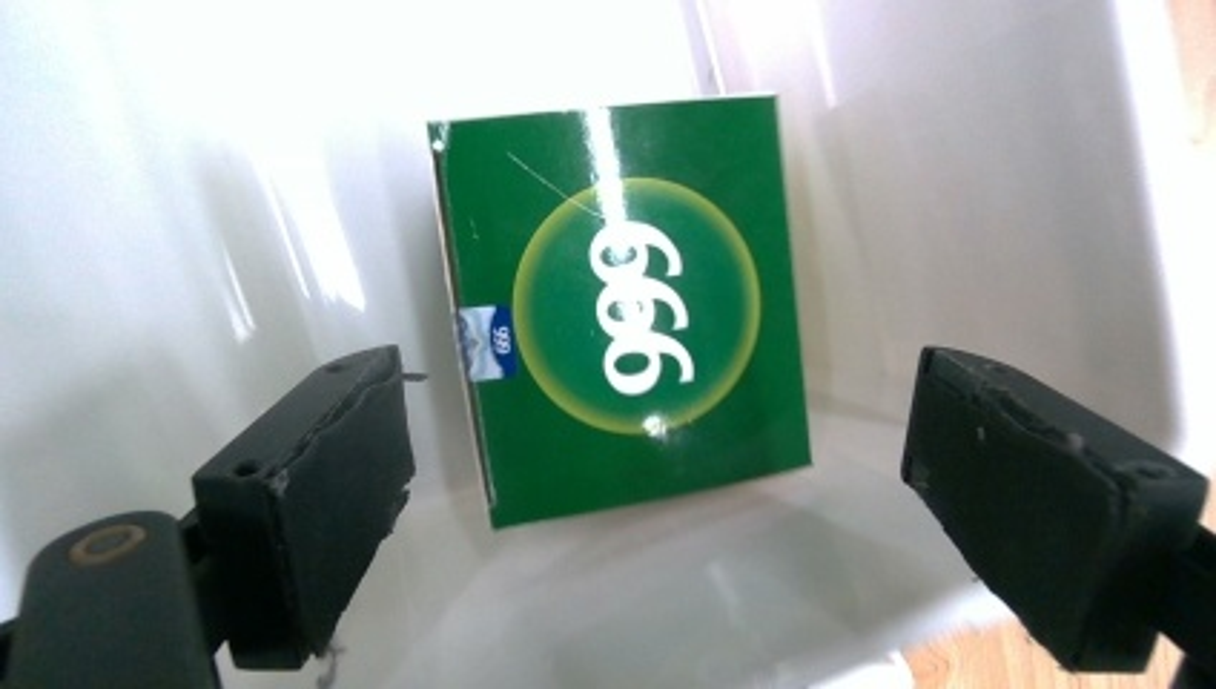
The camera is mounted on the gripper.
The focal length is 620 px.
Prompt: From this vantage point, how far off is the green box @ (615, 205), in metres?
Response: 0.130 metres.

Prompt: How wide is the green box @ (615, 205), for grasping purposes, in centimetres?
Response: 7.3 centimetres.

